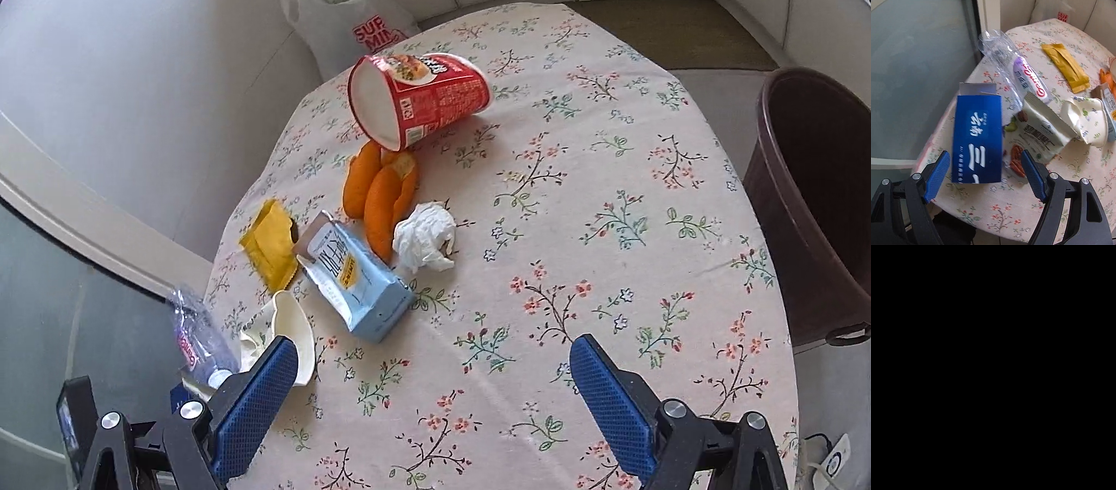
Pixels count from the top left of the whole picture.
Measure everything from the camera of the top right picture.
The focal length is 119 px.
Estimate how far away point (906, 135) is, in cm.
16.5
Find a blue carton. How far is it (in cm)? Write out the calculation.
Position in the image: (978, 137)
Opposite edges: (953, 132), (1002, 134)
Span in pixels = √((1002 − 953)² + (134 − 132)²) = 49 px
True span ≈ 5.4 cm
Distance from the camera = focal length × true span ÷ span in pixels = 119 × 5.4 ÷ 49 = 13.1 cm
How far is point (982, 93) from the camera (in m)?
0.152
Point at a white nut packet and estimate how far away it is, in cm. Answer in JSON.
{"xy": [1043, 130], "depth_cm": 11.5}
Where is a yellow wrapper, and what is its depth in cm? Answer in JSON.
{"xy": [1066, 66], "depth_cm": 17.8}
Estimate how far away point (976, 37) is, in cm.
17.3
